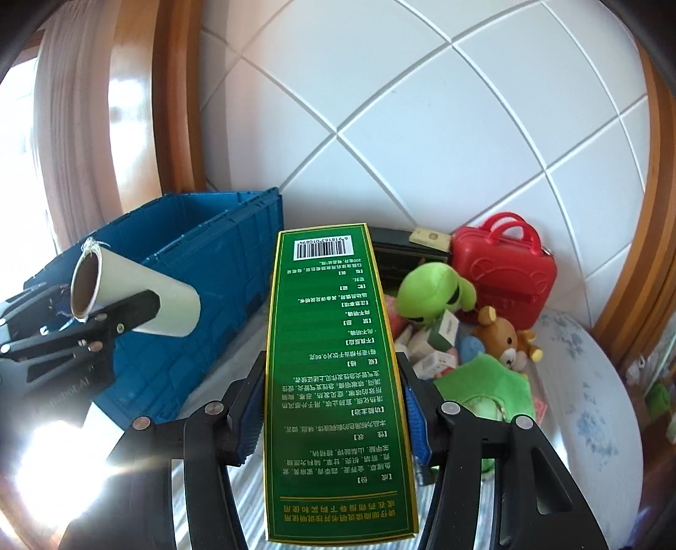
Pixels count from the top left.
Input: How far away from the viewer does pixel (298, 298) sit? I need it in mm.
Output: ~120mm.
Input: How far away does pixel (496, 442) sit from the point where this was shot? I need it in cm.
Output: ~6.1cm.
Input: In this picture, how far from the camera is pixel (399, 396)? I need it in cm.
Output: ~9.0cm.
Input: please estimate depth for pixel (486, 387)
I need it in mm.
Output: ~354mm.
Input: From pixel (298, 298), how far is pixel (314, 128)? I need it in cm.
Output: ~66.1cm.
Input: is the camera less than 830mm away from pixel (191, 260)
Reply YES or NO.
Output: YES.
